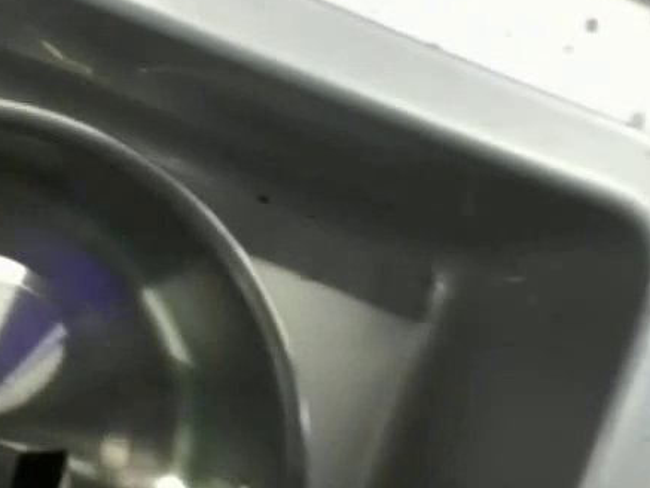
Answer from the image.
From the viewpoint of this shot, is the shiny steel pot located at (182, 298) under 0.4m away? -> Yes.
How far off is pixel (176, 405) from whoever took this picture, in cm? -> 19.5cm.
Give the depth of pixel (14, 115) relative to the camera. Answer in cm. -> 17.1cm.
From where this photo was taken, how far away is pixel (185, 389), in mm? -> 194mm.
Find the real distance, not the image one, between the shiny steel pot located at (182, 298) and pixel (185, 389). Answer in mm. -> 17mm.
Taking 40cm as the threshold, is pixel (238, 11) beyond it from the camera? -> No.
